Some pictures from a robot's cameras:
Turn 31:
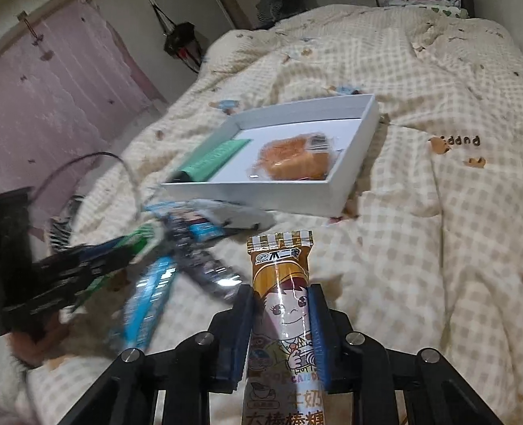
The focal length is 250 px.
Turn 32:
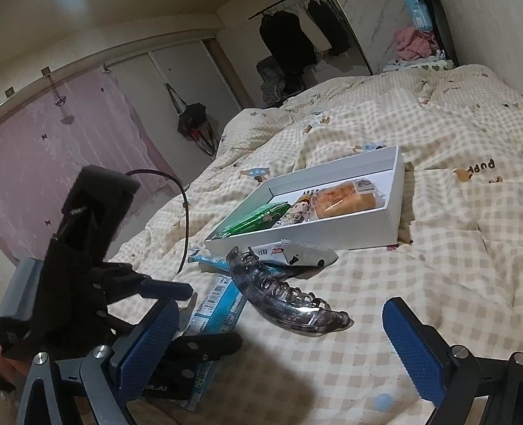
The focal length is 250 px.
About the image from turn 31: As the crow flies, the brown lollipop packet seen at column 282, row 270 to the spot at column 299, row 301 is 2 centimeters.
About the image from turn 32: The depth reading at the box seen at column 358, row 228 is 21 centimeters.
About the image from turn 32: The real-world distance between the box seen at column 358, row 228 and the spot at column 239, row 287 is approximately 12 centimeters.
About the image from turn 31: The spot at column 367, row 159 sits 25 centimeters from the camera.
